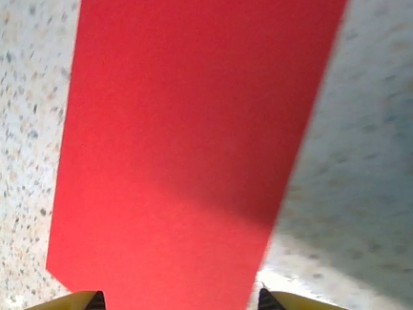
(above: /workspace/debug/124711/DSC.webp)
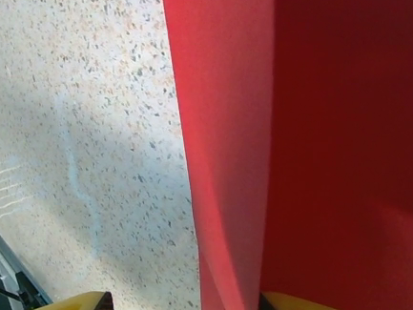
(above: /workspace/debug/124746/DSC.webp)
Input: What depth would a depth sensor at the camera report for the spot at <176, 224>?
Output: The spot at <176, 224> lies at roughly 18.9 cm from the camera.
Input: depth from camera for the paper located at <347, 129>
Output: From the look of it, the paper located at <347, 129> is 10.0 cm from the camera.
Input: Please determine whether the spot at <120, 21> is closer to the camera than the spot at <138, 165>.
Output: yes
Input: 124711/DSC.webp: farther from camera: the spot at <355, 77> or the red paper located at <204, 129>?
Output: Checking the spot at <355, 77> against the red paper located at <204, 129>, the farther from the camera turns out to be the red paper located at <204, 129>.
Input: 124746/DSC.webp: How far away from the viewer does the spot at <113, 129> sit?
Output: The spot at <113, 129> is at a depth of 20.6 cm.
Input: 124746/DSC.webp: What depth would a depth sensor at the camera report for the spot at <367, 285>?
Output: The picture puts the spot at <367, 285> at a depth of 11.5 cm.
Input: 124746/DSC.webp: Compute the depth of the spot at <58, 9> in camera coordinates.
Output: The spot at <58, 9> has a depth from the camera of 21.1 cm.
